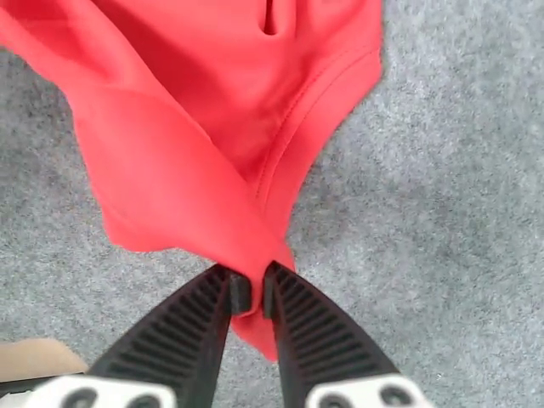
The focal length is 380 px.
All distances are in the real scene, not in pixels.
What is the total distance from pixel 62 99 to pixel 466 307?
0.285m

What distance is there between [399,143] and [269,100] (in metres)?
0.084

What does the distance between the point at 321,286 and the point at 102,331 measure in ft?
0.481

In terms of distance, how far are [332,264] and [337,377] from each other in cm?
17.1

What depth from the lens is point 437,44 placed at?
21.2 cm

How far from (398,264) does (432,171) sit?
0.213 feet

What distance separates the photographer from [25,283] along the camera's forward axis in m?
0.236

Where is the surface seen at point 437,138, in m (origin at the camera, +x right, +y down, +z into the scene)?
(0.093, -0.039, 0.229)

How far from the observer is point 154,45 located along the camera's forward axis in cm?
18.4

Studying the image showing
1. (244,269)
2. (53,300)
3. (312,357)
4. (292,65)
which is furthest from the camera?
(53,300)

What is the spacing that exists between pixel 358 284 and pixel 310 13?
16.6 centimetres

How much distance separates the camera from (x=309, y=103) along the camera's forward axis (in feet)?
0.674

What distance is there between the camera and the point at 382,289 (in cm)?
25.9

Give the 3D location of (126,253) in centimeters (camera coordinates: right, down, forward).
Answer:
(-9.5, 3.0, 23.6)

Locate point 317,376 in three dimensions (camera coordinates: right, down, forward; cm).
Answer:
(0.8, 3.7, 8.2)

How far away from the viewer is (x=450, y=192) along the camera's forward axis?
0.790ft

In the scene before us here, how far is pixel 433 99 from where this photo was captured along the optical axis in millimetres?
221

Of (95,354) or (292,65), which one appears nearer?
(292,65)

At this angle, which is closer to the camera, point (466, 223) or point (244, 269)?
point (244, 269)

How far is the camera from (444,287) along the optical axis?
0.262 metres

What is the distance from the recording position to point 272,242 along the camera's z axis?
0.142 metres

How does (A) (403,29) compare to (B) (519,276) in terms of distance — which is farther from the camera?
(B) (519,276)

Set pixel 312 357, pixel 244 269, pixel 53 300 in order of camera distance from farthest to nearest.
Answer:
1. pixel 53 300
2. pixel 244 269
3. pixel 312 357
